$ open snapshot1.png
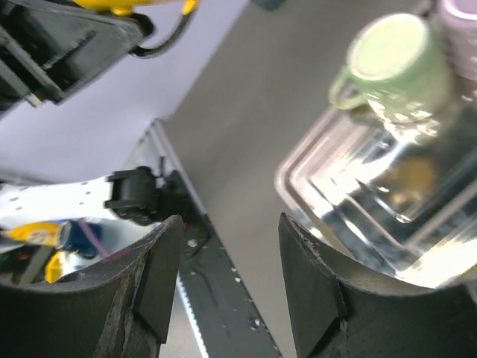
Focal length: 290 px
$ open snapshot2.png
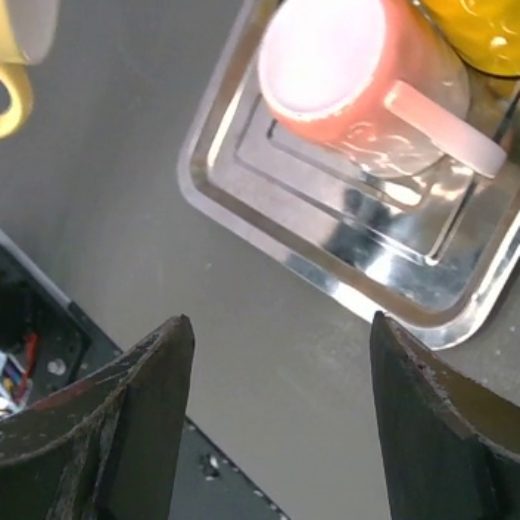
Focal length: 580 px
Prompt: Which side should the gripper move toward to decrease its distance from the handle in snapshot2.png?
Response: Right

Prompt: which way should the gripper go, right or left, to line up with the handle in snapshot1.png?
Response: Right

